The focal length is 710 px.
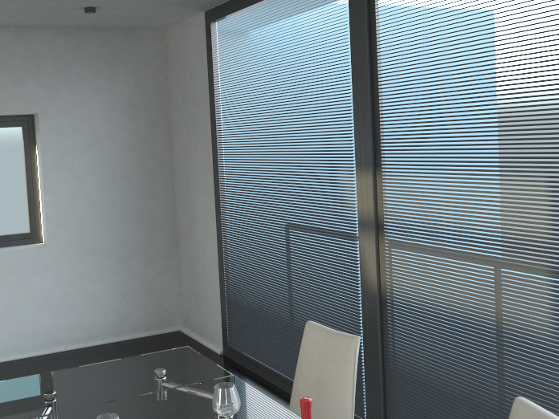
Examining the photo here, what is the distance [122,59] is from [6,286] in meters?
2.14

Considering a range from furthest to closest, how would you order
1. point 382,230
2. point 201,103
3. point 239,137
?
point 201,103 → point 239,137 → point 382,230

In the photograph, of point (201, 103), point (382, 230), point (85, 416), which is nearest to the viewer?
point (85, 416)

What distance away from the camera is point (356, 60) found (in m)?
3.80

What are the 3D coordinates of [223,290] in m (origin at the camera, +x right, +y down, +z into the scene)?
(-0.44, 0.64, 5.59)

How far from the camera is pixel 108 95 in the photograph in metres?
6.00

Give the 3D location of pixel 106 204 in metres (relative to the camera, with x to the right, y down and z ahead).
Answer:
(-1.49, -0.04, 6.07)

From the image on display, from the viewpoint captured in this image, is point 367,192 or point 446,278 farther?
point 367,192

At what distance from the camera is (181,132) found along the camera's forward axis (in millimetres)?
6078

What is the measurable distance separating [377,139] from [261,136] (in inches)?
51.2

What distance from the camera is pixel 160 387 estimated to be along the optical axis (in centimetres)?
284

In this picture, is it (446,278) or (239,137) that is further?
(239,137)

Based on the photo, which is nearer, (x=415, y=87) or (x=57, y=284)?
(x=415, y=87)

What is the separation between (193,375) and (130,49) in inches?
151

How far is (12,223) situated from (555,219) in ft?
14.9

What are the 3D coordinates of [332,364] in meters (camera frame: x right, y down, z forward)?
(0.19, 0.58, 2.70)

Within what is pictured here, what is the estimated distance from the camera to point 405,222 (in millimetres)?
3621

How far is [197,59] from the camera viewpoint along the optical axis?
222 inches

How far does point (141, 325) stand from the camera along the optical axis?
6.30m

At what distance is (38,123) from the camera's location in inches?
227

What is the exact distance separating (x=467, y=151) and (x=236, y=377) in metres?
1.41

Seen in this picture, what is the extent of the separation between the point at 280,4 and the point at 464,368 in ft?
7.97

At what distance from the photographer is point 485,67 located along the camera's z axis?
10.0 ft
